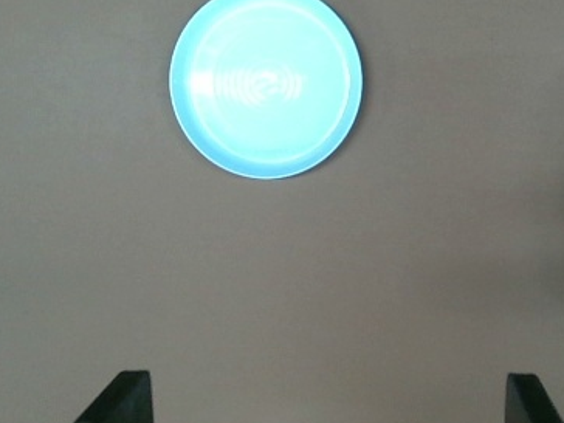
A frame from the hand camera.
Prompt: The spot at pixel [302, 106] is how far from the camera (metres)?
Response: The distance from the camera to the spot at pixel [302, 106] is 0.586m.

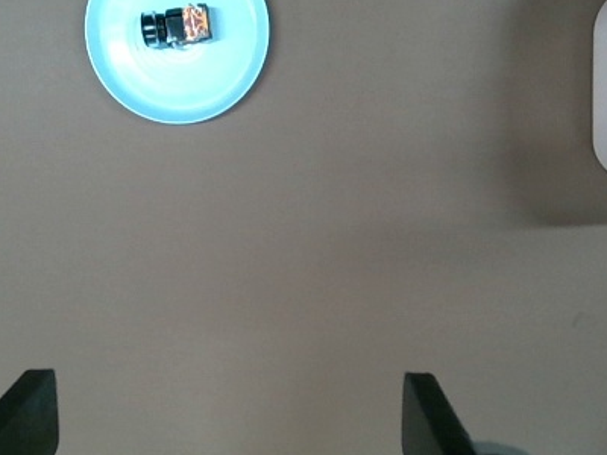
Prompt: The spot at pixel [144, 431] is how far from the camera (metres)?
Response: The distance from the camera to the spot at pixel [144, 431] is 0.687m.

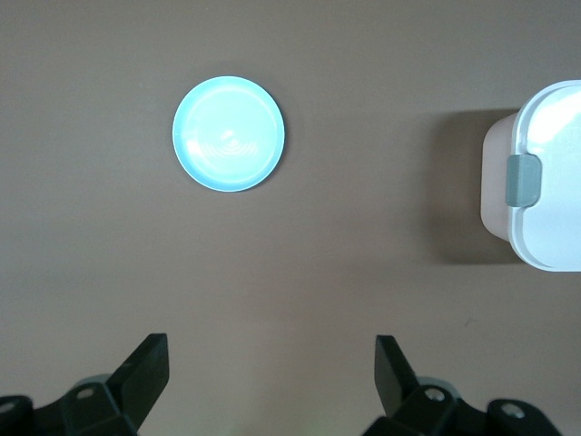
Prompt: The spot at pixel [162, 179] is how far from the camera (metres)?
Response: The distance from the camera to the spot at pixel [162, 179] is 0.607m.

